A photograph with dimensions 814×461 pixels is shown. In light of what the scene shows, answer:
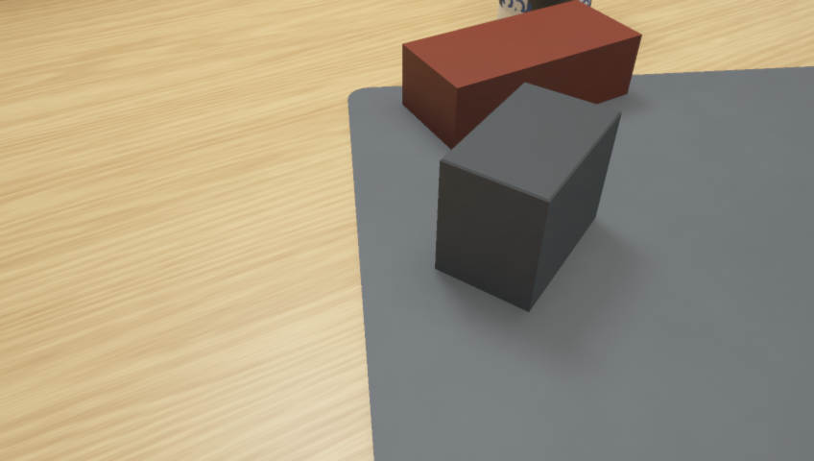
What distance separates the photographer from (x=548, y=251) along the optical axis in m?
0.277

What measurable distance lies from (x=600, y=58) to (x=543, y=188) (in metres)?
0.179

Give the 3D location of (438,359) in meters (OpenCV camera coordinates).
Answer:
(0.013, 0.052, 0.271)

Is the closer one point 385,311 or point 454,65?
point 385,311

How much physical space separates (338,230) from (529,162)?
11.0 centimetres

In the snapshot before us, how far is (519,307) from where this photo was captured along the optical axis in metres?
0.291

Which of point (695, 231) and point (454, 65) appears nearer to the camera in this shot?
point (695, 231)

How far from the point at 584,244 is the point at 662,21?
28.2 cm

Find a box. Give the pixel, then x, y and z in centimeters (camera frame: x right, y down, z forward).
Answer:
(522,192), at (4.4, -1.4, 25.4)

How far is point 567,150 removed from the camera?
0.897 feet

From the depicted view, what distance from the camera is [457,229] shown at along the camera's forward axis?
28.6 cm

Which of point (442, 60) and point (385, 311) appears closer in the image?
point (385, 311)

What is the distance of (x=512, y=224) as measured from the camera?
0.266 m

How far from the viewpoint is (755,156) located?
380mm

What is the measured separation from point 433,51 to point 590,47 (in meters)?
0.092

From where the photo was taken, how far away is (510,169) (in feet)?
0.864

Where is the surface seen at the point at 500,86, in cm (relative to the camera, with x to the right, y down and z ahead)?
(5.2, -7.9, 37.0)

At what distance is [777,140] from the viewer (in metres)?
0.392
